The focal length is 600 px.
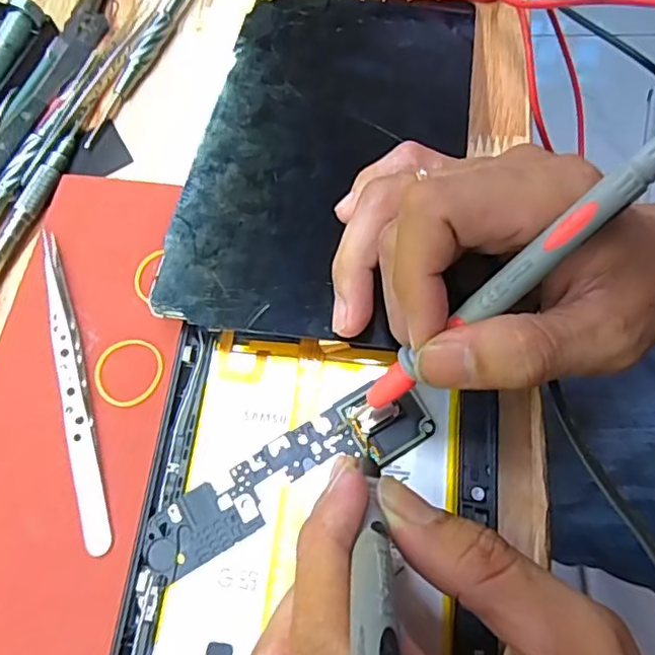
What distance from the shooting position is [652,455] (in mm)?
337

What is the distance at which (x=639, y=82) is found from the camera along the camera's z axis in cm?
113.4

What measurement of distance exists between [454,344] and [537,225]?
1.64 inches

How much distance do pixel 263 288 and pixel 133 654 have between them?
0.433ft

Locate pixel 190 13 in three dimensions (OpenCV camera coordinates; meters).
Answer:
(-0.076, -0.175, 0.323)

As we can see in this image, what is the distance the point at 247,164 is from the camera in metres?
0.261

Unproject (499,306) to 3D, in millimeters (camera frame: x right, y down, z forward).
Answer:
(51, -6, 176)

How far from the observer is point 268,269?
23.6cm

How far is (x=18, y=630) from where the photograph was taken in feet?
0.698

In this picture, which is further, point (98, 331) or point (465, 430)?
point (98, 331)

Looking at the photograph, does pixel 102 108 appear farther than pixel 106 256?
Yes

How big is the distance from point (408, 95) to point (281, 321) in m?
0.130

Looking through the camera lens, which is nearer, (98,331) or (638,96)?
(98,331)

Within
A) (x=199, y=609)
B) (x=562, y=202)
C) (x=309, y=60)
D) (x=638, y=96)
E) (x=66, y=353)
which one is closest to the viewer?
(x=562, y=202)

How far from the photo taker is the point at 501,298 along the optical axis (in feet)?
0.575

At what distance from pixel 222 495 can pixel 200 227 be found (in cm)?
10.7

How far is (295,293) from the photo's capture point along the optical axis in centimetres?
23.1

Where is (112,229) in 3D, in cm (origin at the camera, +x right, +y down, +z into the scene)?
(-9.8, -4.5, 27.0)

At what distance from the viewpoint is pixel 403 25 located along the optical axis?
300 mm

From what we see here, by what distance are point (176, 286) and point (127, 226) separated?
56 mm

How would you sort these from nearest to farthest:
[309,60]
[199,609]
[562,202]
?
[562,202]
[199,609]
[309,60]

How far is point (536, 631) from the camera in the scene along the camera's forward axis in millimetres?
146

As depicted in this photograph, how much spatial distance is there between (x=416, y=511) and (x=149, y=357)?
0.430 ft
